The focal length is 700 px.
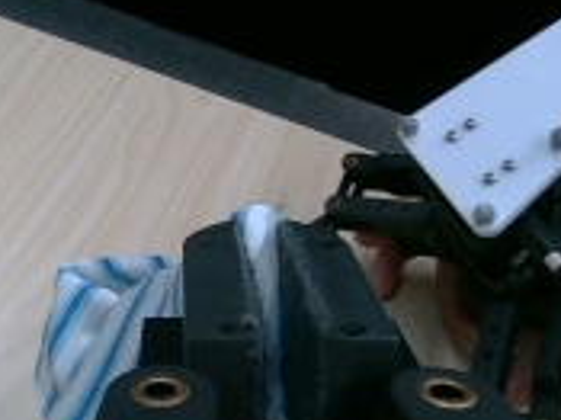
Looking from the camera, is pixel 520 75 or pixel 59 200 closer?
pixel 520 75

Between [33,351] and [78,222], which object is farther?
[78,222]

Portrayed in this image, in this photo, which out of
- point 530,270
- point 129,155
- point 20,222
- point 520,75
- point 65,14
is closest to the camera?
point 520,75

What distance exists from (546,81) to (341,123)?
1.15 metres

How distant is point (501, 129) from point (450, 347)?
0.14 meters

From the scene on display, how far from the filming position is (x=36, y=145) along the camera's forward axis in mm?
363

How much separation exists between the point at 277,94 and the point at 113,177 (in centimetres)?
107.0

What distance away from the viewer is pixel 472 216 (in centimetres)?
23.3

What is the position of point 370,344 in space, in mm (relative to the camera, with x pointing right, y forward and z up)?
(10, 77, -15)

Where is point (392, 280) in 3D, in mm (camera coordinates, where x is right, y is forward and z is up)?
(53, 341, -34)

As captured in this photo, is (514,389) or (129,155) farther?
(129,155)

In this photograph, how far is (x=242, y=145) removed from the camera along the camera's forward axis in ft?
1.35

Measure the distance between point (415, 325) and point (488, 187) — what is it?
0.420 feet

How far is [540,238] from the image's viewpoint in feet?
0.81

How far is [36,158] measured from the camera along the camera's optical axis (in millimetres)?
356

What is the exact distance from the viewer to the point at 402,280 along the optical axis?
0.36m

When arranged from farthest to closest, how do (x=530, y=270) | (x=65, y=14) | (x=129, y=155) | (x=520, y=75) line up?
(x=65, y=14) → (x=129, y=155) → (x=530, y=270) → (x=520, y=75)

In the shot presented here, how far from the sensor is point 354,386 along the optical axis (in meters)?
0.08

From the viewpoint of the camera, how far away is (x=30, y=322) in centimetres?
28.4

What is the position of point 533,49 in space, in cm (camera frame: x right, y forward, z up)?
(8.1, 23.9, 5.2)

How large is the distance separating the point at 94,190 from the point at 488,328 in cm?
20.0

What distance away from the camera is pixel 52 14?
1.43m
